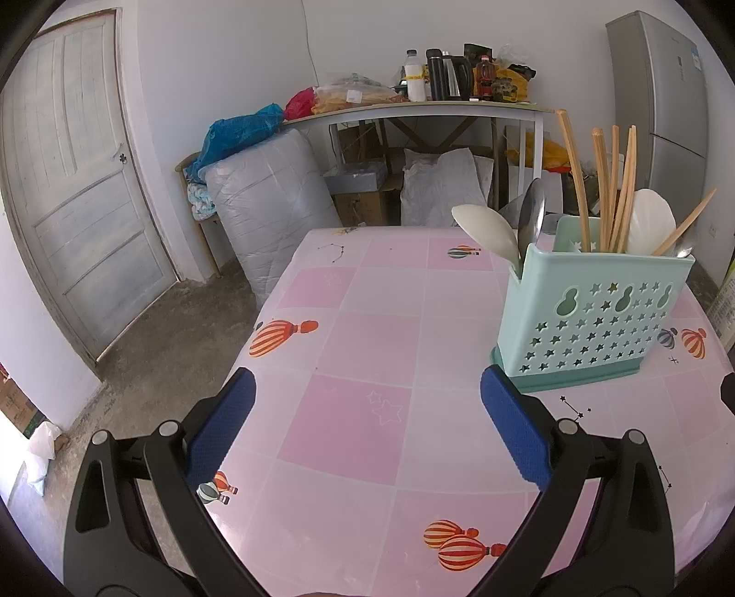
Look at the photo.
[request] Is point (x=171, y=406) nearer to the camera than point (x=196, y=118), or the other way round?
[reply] point (x=171, y=406)
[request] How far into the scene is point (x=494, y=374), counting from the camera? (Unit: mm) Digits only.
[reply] 99
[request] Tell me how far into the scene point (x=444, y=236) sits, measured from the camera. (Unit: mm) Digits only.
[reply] 472
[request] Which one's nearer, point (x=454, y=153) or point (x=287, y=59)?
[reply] point (x=454, y=153)
